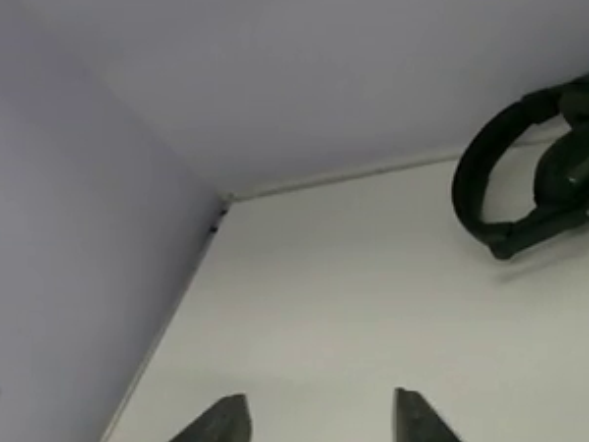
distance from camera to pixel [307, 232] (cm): 86.2
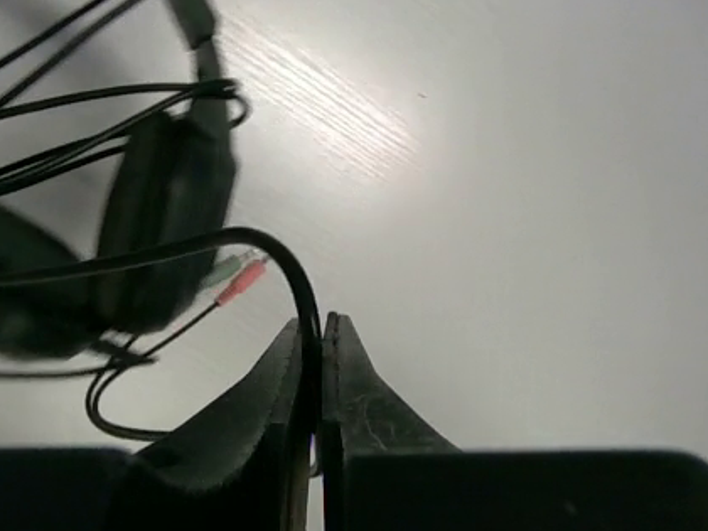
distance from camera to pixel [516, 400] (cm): 47.3
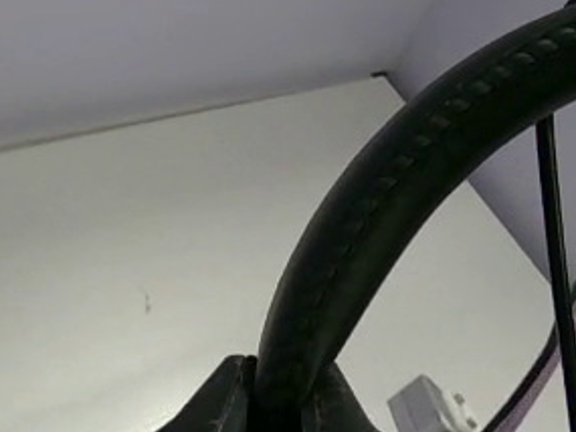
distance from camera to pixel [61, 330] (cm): 63.7
